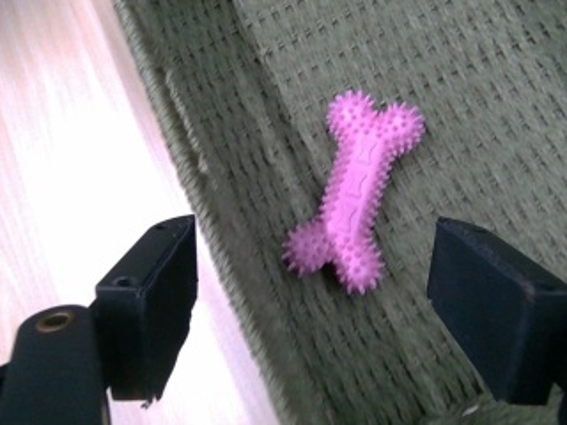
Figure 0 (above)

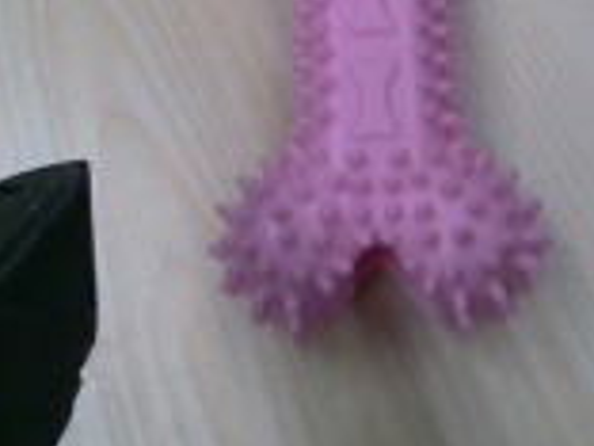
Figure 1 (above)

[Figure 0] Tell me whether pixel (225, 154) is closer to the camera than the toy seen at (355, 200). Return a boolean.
false
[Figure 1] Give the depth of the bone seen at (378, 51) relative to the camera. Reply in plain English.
14.9 centimeters from the camera.
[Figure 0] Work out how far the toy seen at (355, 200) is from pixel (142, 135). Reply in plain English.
Around 16.3 centimeters, point to point.
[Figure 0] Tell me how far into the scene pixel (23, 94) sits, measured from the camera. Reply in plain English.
29.9 centimeters, roughly.
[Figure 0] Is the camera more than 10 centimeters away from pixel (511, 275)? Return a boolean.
false
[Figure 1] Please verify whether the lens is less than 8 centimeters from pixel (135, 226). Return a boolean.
false
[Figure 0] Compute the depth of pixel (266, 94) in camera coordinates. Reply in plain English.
About 27.1 centimeters from the camera.
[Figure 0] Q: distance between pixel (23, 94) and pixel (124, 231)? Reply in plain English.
Roughly 14.6 centimeters in a straight line.
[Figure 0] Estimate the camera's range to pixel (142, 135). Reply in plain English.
The camera is 27.9 centimeters from pixel (142, 135).
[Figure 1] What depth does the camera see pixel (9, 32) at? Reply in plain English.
19.1 centimeters.
